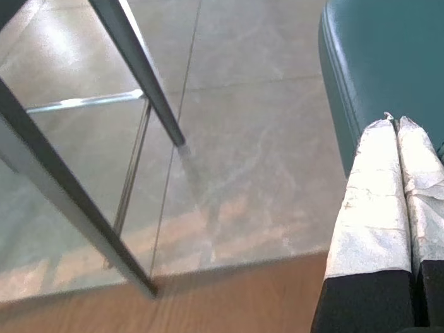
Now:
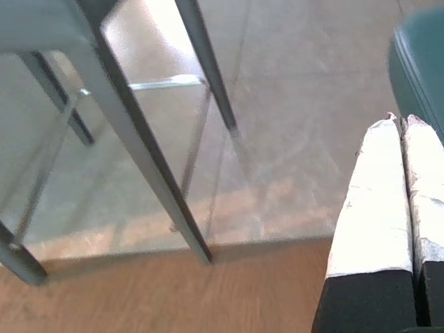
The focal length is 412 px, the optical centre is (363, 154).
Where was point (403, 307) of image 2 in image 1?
on the gripper
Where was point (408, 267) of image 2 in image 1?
on the gripper
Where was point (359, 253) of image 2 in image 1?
on the gripper
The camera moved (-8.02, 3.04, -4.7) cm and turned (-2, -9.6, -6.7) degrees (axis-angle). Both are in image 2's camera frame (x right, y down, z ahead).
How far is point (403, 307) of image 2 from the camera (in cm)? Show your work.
Match in image 1: it moves with the camera, so can't triangulate
Estimated depth ≈ 7.1 cm
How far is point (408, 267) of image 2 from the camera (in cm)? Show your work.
Match in image 1: it moves with the camera, so can't triangulate
Estimated depth ≈ 7.9 cm
